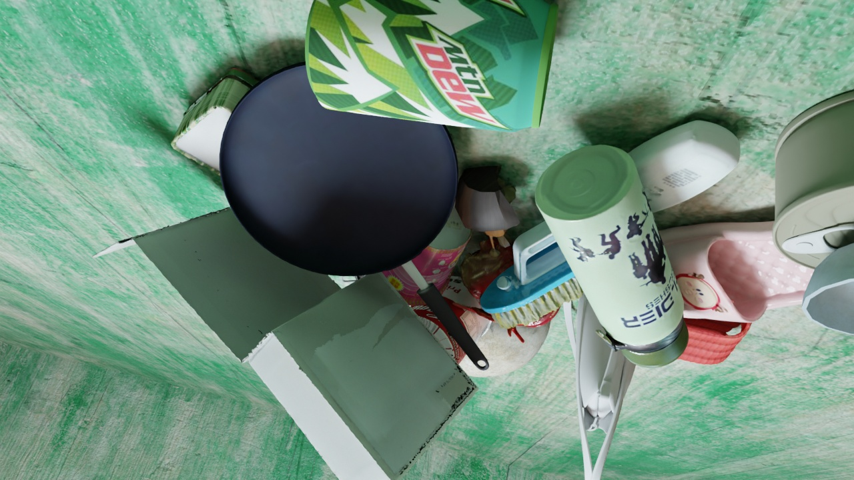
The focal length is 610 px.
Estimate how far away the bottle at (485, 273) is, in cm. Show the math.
Edge pixels: (461, 263), (555, 316)
Real span across the view ≈ 12.0 cm
Span in pixels = √((555 - 461)² + (316 - 263)²) = 108 px
Depth = focal length · real span / span in pixels = 610 · 12.0 / 108 = 67.8 cm
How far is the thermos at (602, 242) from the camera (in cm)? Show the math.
Edge pixels: (570, 152), (675, 360)
Real span across the view ≈ 19.8 cm
Span in pixels = √((675 - 570)² + (360 - 152)²) = 233 px
Depth = focal length · real span / span in pixels = 610 · 19.8 / 233 = 51.8 cm
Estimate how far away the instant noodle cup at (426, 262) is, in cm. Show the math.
Edge pixels: (399, 294), (470, 230)
Real span across the view ≈ 9.9 cm
Span in pixels = √((470 - 399)² + (294 - 230)²) = 96 px
Depth = focal length · real span / span in pixels = 610 · 9.9 / 96 = 62.9 cm
